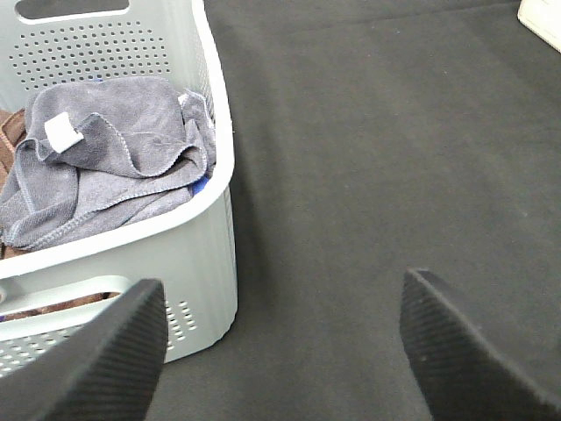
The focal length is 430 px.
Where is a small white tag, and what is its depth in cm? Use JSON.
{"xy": [63, 130], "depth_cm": 37.0}
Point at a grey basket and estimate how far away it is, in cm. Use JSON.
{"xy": [210, 237], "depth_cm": 25.2}
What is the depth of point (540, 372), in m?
0.071
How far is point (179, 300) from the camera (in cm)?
27.9
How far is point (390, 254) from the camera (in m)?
0.421
